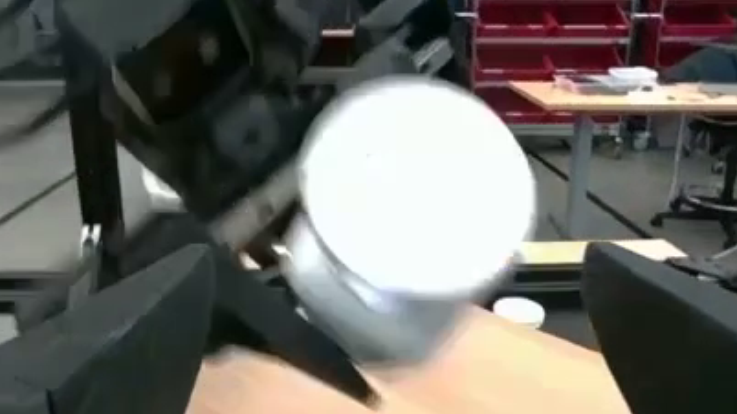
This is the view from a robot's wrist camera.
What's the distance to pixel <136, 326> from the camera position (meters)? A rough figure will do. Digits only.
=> 0.07
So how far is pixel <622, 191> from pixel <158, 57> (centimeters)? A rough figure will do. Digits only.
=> 386
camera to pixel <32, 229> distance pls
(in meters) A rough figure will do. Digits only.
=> 2.99
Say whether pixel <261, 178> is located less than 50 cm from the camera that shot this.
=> yes
